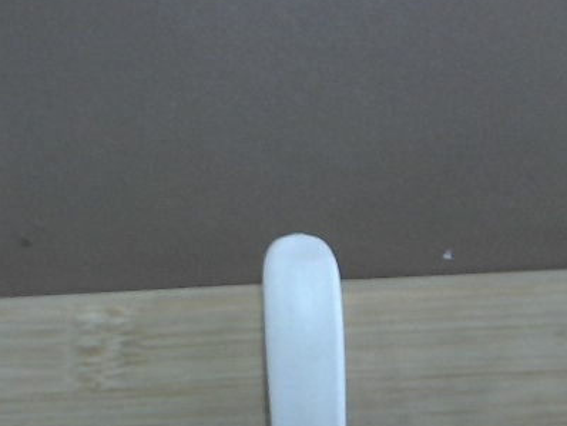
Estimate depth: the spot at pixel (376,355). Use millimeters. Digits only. 153
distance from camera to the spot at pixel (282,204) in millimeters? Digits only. 168
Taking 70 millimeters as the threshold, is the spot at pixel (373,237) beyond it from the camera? Yep
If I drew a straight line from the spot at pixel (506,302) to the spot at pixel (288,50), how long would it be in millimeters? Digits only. 80
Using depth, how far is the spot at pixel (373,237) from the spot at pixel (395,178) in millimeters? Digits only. 16
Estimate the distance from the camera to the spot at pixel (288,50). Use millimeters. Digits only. 165
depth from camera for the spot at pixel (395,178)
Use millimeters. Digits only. 168
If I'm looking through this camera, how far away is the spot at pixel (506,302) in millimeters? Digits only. 154
